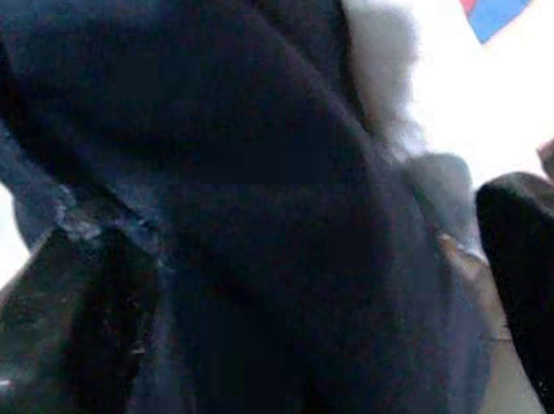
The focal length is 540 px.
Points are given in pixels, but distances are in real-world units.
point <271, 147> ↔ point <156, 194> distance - 2.1 centimeters.
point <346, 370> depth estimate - 9.8 centimeters.
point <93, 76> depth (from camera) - 7.7 centimeters.
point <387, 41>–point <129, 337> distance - 8.4 centimeters.
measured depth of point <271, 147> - 9.1 centimeters.
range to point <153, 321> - 9.4 centimeters.
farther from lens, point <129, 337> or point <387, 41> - Point <387, 41>.
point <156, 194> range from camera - 8.6 centimeters.
